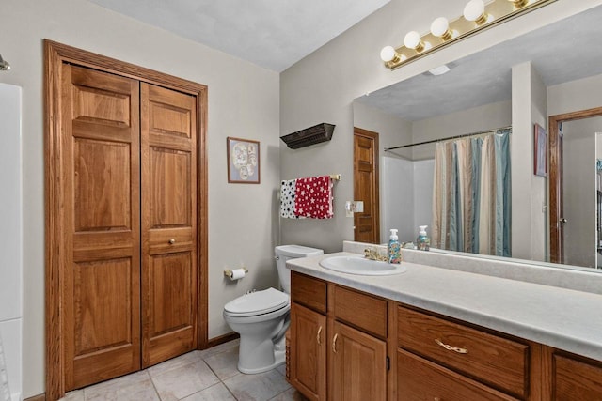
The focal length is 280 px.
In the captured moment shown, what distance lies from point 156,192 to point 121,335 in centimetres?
103

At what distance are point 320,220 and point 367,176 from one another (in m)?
0.58

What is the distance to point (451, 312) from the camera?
0.95 m

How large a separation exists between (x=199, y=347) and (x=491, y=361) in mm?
2122

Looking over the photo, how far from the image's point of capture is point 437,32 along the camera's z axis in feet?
4.94

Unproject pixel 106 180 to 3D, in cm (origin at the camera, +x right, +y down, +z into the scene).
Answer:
(-132, -13, 191)

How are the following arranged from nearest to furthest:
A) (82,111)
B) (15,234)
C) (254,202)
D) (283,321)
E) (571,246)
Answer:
1. (571,246)
2. (15,234)
3. (82,111)
4. (283,321)
5. (254,202)

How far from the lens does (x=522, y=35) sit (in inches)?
50.6

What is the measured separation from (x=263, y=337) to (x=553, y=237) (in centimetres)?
180

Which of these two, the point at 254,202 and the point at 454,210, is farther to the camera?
the point at 254,202

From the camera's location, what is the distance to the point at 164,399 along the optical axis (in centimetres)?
171

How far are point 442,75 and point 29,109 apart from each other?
2392mm

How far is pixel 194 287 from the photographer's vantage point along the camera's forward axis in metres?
2.29

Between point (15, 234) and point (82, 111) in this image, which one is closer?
point (15, 234)

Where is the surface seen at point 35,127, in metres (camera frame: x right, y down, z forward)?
(-1.57, -0.43, 1.66)

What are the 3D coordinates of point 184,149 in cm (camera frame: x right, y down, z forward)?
(-93, -40, 224)

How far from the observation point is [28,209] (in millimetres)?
1631

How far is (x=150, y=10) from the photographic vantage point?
1897 millimetres

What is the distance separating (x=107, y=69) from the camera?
6.23ft

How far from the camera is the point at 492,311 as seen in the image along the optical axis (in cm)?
90

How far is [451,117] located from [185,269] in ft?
7.03

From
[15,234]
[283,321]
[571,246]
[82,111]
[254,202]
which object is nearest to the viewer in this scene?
[571,246]
